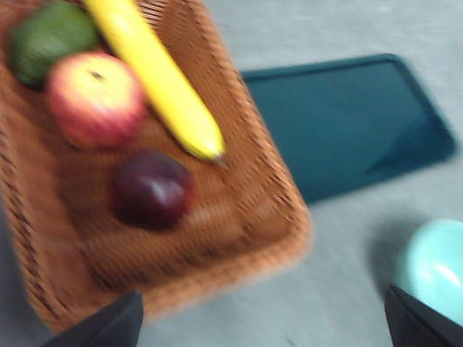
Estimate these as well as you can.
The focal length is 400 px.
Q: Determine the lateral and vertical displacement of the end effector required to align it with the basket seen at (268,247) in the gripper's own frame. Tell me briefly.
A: You'd move 0.1 centimeters right and 6.6 centimeters down.
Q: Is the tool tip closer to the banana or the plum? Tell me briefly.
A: The plum, it's closer.
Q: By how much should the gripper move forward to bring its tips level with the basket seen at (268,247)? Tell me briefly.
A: Still 16.7 centimeters.
